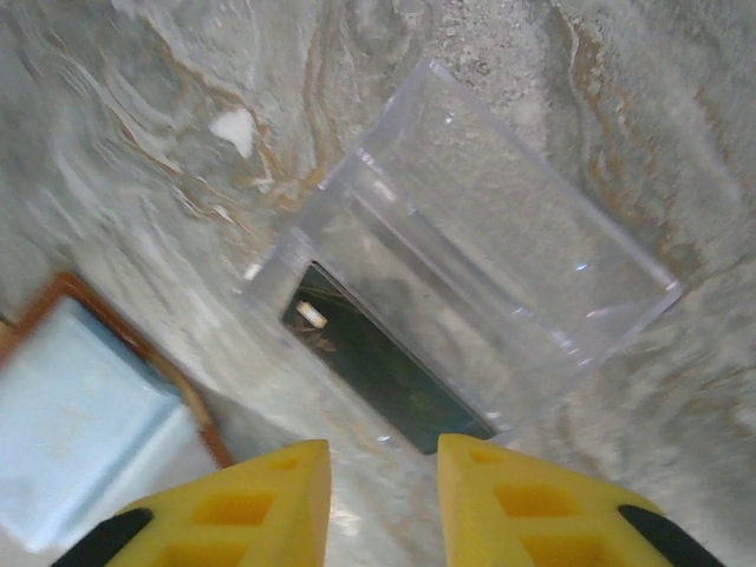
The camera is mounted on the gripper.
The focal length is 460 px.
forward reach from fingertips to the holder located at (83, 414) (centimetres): 9
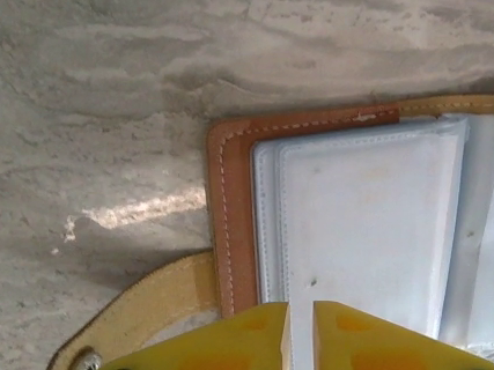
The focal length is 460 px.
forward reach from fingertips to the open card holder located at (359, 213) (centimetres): 4
